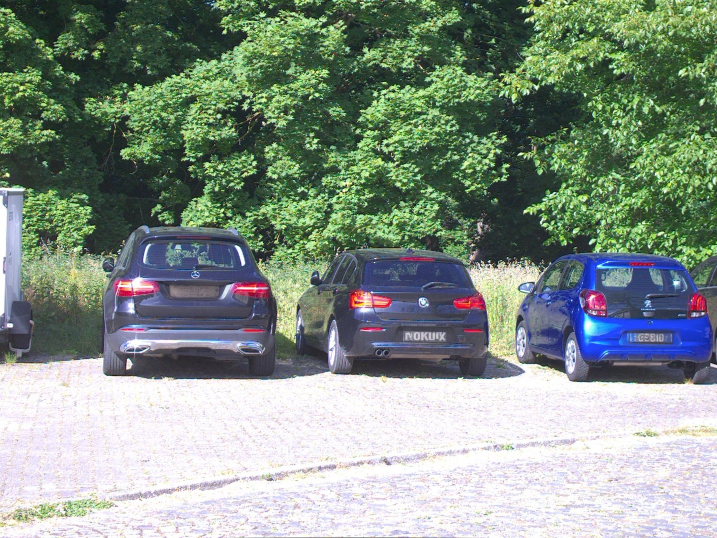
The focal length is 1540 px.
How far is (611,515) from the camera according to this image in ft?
29.0

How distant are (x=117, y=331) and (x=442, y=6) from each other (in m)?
12.5

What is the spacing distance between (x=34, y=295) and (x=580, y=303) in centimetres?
707

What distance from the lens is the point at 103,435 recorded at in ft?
40.1

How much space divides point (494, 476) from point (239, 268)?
20.0 feet

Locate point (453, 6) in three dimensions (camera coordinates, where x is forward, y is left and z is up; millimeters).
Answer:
(30394, -1880, 5160)

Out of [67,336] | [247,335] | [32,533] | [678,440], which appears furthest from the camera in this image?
[67,336]

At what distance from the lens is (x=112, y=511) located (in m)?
8.99

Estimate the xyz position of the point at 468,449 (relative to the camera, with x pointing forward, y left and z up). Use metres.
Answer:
(11.64, -0.83, -1.36)

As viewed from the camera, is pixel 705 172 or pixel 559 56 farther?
pixel 559 56

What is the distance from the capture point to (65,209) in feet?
95.2

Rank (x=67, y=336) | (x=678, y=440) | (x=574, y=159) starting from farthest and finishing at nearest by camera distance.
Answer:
(x=574, y=159) > (x=67, y=336) > (x=678, y=440)

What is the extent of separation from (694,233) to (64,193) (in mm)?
11971

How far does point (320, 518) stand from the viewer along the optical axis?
8694 mm

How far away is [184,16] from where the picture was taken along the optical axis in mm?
31220

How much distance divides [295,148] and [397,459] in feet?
65.0

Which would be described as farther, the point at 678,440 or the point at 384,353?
the point at 384,353

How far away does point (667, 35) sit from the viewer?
1028 inches

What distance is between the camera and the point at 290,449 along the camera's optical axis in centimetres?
1148

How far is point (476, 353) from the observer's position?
1678 cm

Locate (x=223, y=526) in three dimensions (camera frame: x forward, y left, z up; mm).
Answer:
(8407, 740, -1401)

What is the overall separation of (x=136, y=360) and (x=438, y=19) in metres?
20.0

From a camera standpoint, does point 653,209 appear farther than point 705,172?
Yes
